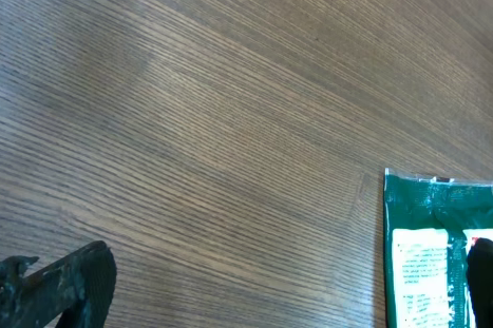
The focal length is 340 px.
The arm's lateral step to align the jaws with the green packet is 122mm to the right.
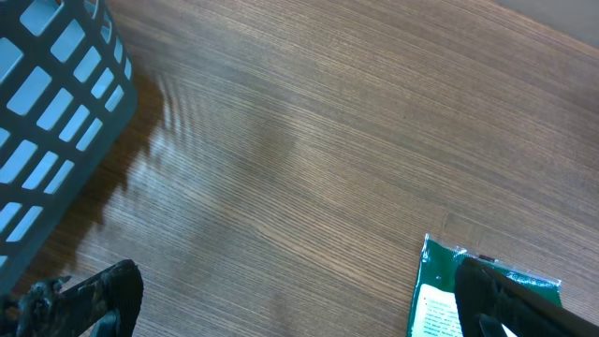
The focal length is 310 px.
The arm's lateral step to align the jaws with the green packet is 115mm to the right.
